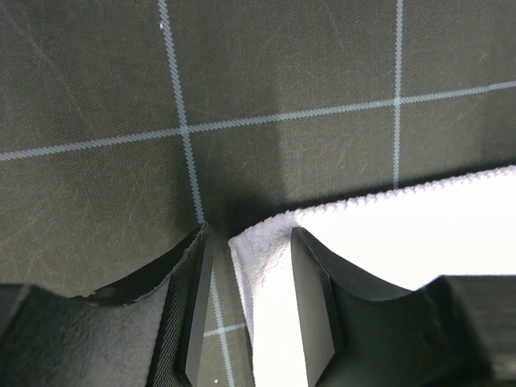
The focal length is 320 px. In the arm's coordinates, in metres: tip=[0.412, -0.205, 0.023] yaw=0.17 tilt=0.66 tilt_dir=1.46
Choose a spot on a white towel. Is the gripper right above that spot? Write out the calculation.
White towel: at (411, 235)
Spot straight below the gripper: (250, 231)
Gap right in the picture ≈ 0.090 m
Gap up in the picture ≈ -0.009 m
Picture right, in the arm's axes = (cos(yaw), sin(yaw)) = (cos(0.17), sin(0.17)) = (0.986, 0.169)
Picture up, in the arm's axes = (-sin(yaw), cos(yaw)) = (-0.169, 0.986)
Move = gap right × picture right + gap up × picture up = 0.090 × (0.986, 0.169) + (-0.009) × (-0.169, 0.986) = (0.090, 0.006) m
New position = tip + move = (0.412, -0.205) + (0.090, 0.006) = (0.502, -0.199) m
Length of the move = √(0.090² + 0.006²) = 0.090 m
Lined up (within 0.02 m)? 0.090 ≥ 0.02, so no
